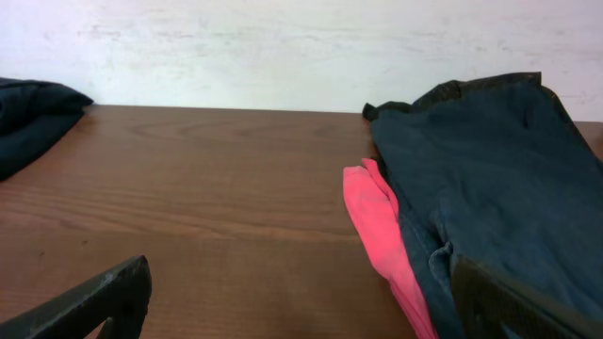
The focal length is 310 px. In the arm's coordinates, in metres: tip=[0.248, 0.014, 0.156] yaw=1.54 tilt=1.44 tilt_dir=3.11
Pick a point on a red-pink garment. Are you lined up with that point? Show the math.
Red-pink garment: at (382, 236)
Spot straight below the gripper: below the picture
Gap right in the picture: about 0.086 m
Gap up in the picture: about 0.175 m
Picture right, in the arm's axes = (cos(yaw), sin(yaw)) = (cos(1.54), sin(1.54)) = (0.031, 1.000)
Picture up, in the arm's axes = (-sin(yaw), cos(yaw)) = (-1.000, 0.031)
Move = gap right * picture right + gap up * picture up = 0.086 * (0.031, 1.000) + 0.175 * (-1.000, 0.031) = (-0.172, 0.091) m
Goal = tip + move = (0.248, 0.014) + (-0.172, 0.091) = (0.076, 0.105) m
Distance to move = sqrt((-0.172)^2 + 0.091^2) = 0.195 m
Lined up (within 0.02 m)? 0.195 >= 0.02, so no
